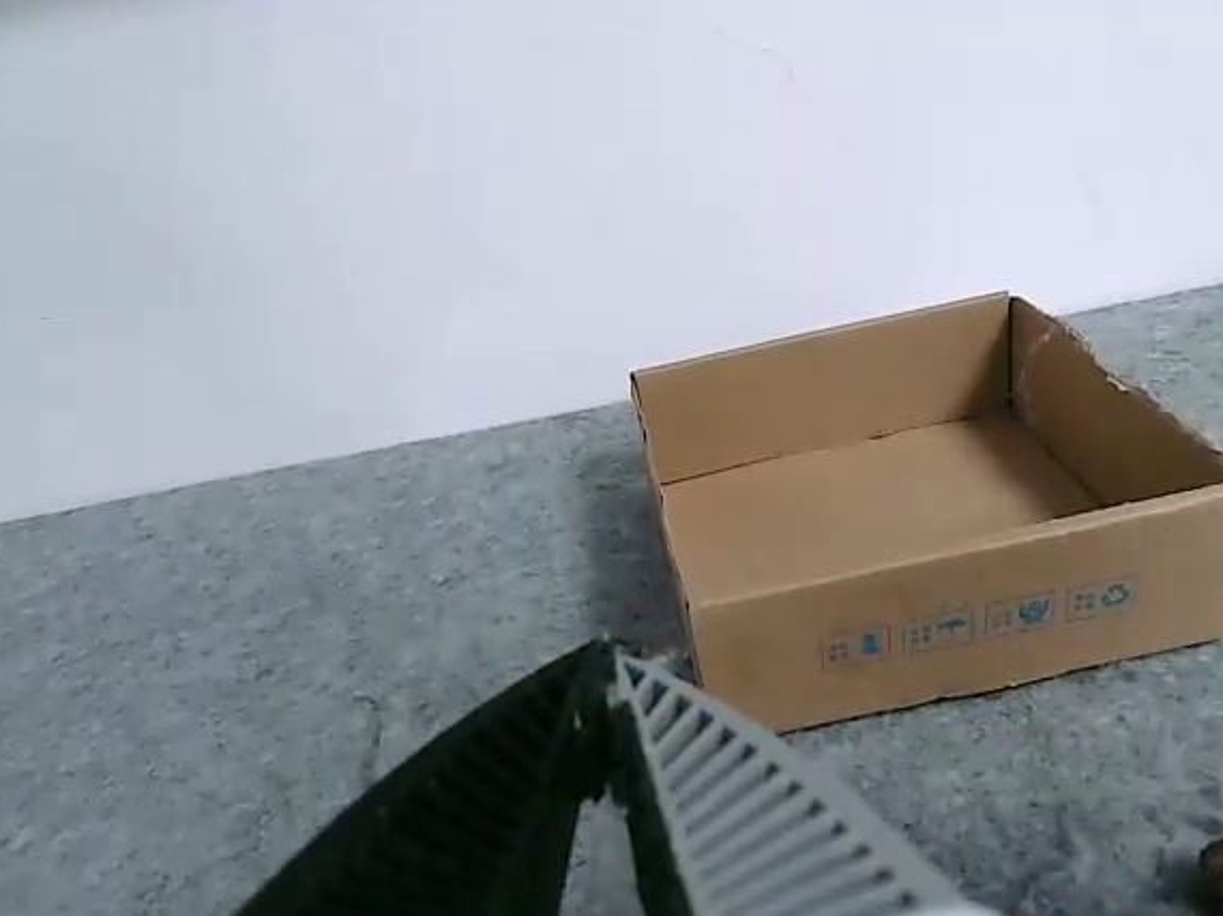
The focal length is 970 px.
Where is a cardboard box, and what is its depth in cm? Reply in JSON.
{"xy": [923, 505], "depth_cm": 35.6}
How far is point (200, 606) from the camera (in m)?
0.382
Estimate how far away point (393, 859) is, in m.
0.094
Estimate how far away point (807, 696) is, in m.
0.257
